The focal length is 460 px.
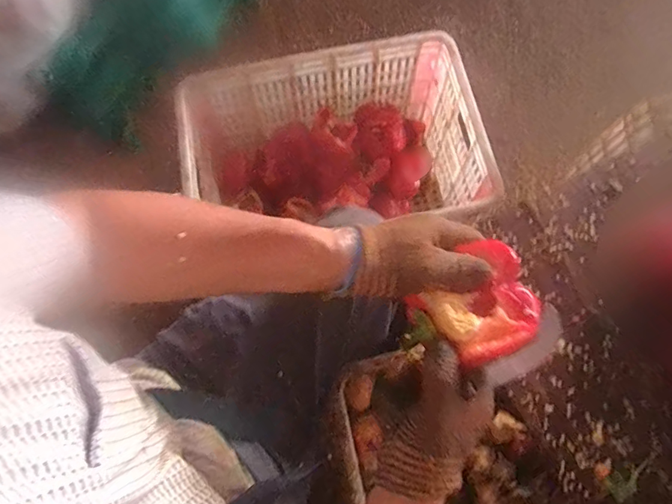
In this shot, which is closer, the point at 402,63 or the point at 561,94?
the point at 402,63

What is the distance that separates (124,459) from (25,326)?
10.0 cm

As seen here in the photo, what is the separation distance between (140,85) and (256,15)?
15.04 inches

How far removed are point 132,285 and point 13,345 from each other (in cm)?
14.3

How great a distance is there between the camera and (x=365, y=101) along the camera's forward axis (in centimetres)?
101.0

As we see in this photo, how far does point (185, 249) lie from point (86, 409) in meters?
0.141

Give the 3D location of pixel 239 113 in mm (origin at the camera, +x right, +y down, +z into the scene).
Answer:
(-208, -299, 989)

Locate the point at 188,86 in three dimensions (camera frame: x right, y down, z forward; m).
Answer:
(-0.274, -0.308, 0.852)

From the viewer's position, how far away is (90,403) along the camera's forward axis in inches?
10.54

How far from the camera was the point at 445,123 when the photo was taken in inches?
37.98

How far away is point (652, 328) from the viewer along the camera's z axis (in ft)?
2.272

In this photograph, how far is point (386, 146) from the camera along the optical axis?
1013 mm

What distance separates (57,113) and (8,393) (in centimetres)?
106.3

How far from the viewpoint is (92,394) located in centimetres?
27.0

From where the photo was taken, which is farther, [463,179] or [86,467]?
[463,179]

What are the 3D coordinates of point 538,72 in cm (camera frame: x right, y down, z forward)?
(54.7, -48.3, 123.2)

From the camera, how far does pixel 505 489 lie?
0.711m

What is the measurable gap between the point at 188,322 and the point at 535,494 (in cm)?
56.6

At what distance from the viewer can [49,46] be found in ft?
3.342

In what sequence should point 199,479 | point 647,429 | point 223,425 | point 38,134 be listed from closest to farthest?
point 199,479, point 223,425, point 647,429, point 38,134

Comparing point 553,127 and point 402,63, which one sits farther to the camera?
point 553,127

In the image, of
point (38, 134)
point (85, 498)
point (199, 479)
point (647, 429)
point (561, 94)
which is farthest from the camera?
point (561, 94)

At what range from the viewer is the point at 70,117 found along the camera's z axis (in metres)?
1.096
